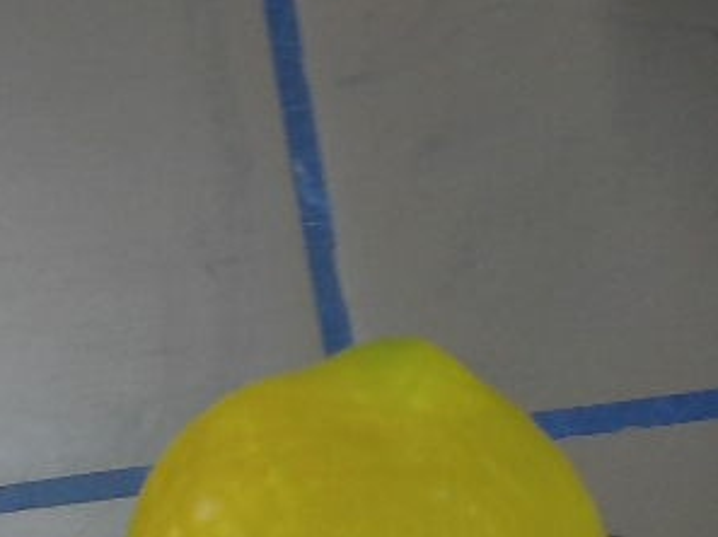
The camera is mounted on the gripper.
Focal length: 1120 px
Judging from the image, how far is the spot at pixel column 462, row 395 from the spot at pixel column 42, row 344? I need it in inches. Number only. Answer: 9.3
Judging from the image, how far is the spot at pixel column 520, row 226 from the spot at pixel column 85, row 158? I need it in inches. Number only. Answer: 5.4
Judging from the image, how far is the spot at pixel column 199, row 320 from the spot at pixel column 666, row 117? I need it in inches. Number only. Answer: 6.2
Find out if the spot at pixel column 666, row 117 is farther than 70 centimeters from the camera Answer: no
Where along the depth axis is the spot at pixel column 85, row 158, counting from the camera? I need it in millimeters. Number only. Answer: 344
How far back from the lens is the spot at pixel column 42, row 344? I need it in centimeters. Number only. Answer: 36.1
